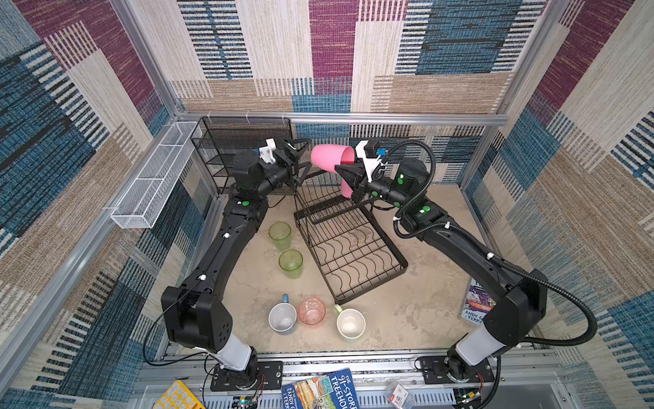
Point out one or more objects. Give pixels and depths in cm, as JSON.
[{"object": "white blue-handled mug", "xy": [282, 316], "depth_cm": 82.9}, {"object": "white wire mesh basket", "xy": [148, 191], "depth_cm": 75.1}, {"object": "small clear plastic box", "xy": [398, 395], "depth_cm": 69.9}, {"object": "91-storey treehouse book", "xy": [333, 390], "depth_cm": 70.3}, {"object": "pink translucent glass cup", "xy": [312, 310], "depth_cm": 86.2}]
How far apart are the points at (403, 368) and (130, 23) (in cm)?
126.4
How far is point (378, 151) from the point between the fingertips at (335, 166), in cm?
14.4
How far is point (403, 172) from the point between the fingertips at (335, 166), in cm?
19.7
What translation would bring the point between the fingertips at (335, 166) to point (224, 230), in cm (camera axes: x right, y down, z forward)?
-23.2, 15.5, -14.0
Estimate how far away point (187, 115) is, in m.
0.938
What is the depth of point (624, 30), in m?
0.572
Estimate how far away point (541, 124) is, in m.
0.801
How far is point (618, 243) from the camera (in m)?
0.595
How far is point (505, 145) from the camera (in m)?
0.972
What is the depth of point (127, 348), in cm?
72.0
